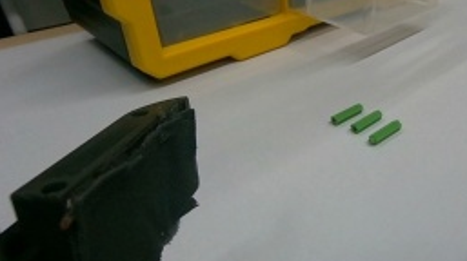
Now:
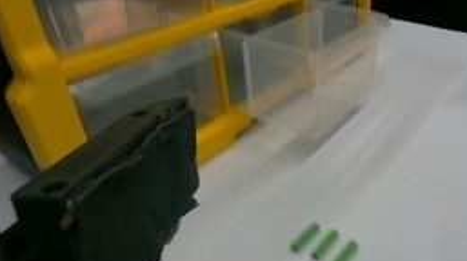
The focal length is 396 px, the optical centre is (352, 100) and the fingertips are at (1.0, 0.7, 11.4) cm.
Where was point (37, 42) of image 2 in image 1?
out of view
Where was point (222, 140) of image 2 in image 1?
[277, 37]
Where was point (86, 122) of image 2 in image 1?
out of view
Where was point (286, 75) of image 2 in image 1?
out of view
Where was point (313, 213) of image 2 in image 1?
[358, 99]
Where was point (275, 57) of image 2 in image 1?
out of view
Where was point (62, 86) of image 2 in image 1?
out of view
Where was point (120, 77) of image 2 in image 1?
out of view
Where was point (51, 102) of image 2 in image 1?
out of view
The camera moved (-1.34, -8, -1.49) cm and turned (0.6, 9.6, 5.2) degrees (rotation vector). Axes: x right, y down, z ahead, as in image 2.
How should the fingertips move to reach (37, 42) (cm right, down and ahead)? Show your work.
In image 1: out of view, so can't triangulate
Depth ≈ 21.3 cm
Right of the camera ≈ -17.2 cm
Down from the camera ≈ -3.1 cm
From the fingertips = (right, down, depth) - fingertips = (-17.2, -3.1, 21.3) - (1.0, 0.7, 11.4) = (-18.2, -3.8, 9.9) cm
Would the fingertips close on that exact spot? no
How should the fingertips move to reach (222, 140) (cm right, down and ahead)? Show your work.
In image 1: (277, 37)
Lens distortion: small
Corrected for the turn = (277, 37) rotated by (-0.6, -9.6, -5.2) degrees = (200, 49)
Parallax in y = 49 - 140 = -91 px
Pixels from centre = 49 - 100 = -51 px
Depth = (focal length × move down - pixels from centre × move ahead) / parallax = (396 × (-8) - (-51) × (-1.49)) / (-91) = (-3168 - 75.99) / (-91) = -3243.99 / (-91) = 35.6 cm
Right of the camera = (x - centre x) × depth / focal length = (222 - 352) × 35.6 / 396 = -11.7 cm
Down from the camera = (y - centre y) × depth / focal length = (140 - 100) × 35.6 / 396 = 3.6 cm
From the fingertips = (right, down, depth) - fingertips = (-11.7, 3.6, 35.6) - (1.0, 0.7, 11.4) = (-12.7, 2.9, 24.2) cm
Would the fingertips close on that exact spot? no
